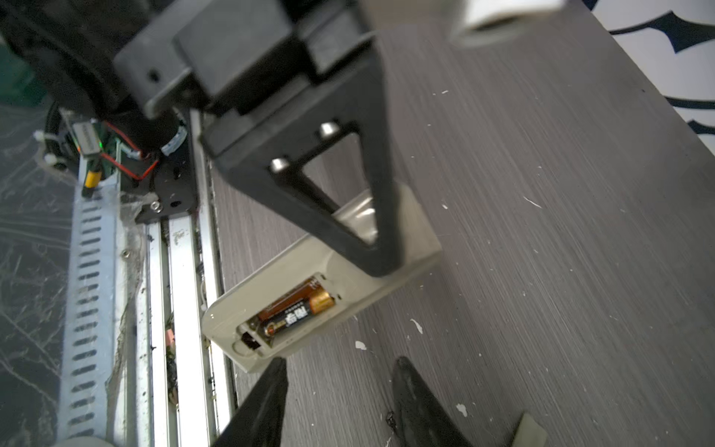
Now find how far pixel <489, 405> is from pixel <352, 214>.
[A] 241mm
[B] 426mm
[A] 241mm
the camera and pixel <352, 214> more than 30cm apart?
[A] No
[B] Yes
[A] No
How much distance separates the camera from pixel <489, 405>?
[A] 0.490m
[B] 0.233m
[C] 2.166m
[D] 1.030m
[B] 0.233m
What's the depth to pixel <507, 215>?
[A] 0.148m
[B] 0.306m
[B] 0.306m
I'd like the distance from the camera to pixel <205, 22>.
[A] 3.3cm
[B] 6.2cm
[B] 6.2cm
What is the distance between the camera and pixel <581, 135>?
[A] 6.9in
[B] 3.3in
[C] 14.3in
[C] 14.3in
